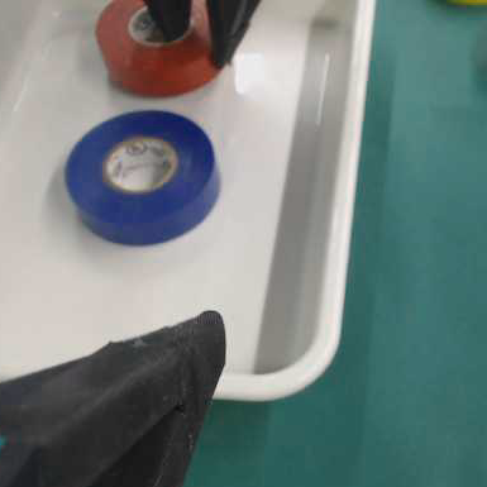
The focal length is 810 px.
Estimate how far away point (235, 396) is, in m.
0.32
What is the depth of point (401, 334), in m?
0.38
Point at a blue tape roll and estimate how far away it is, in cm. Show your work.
Position in the image: (142, 177)
Edge pixels: (71, 196), (214, 160)
Span in the image = sqrt((214 - 71)**2 + (196 - 160)**2) = 147 px
Actual span ~ 7.3 cm
Depth = focal length * actual span / span in the image = 810 * 7.3 / 147 = 40.2 cm
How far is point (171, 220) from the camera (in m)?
0.40
